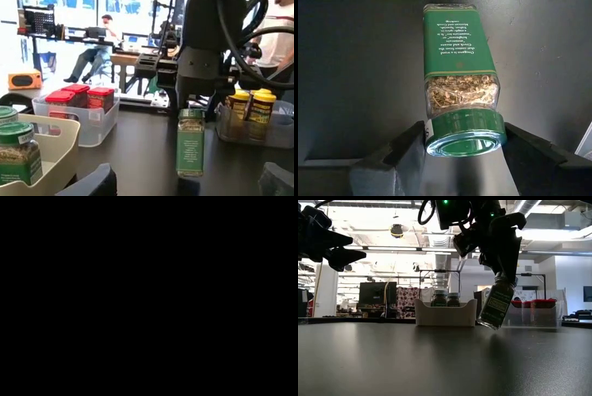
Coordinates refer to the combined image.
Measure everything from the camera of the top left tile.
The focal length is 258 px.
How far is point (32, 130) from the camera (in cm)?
32.8
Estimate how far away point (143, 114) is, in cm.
71.8
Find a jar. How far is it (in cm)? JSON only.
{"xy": [189, 142], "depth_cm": 38.6}
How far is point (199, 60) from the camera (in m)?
0.296
